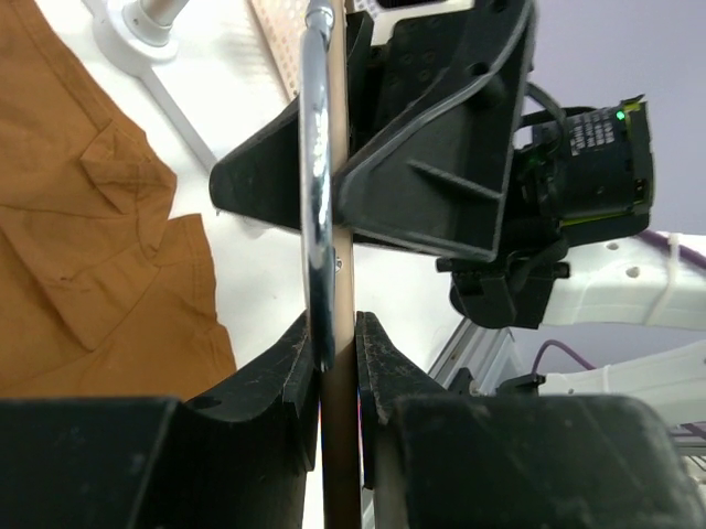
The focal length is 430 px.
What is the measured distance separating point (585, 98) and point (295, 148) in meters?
0.59

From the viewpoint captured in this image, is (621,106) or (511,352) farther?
(511,352)

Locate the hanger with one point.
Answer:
[342,276]

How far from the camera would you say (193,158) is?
368 mm

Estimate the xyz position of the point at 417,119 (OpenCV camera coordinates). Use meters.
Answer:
(0.019, -0.046, 0.131)

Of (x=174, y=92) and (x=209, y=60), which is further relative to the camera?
(x=209, y=60)

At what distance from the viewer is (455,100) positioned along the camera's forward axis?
139mm

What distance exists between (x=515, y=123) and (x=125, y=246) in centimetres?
26.4

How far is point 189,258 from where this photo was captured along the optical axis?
0.33m

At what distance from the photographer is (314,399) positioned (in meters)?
0.11

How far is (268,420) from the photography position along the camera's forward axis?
0.06 m

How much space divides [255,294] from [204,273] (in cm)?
5.5

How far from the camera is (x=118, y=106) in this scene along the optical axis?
12.92 inches

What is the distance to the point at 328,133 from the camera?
114 millimetres

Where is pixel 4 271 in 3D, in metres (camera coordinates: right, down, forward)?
(-0.201, 0.001, 0.245)

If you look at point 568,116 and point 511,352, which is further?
point 511,352

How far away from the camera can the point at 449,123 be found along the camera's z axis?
0.481 feet

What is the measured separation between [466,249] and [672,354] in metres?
0.33
